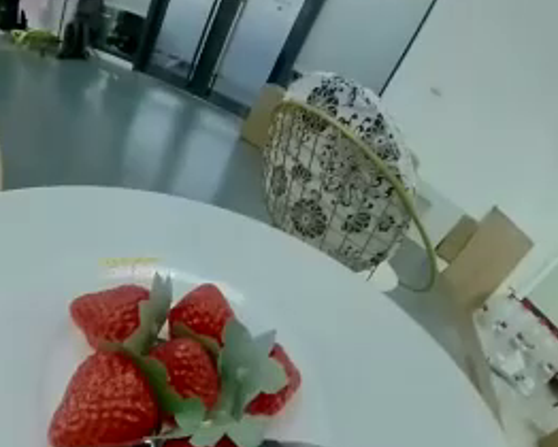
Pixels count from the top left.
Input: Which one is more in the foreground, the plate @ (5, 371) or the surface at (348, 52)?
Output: the plate @ (5, 371)
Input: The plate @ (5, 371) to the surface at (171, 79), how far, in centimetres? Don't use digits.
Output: four hundred one centimetres
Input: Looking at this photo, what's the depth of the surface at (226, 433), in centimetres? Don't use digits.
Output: nine centimetres
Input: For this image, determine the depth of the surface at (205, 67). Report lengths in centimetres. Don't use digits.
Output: three hundred forty centimetres
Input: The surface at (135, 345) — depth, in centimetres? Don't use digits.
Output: nine centimetres
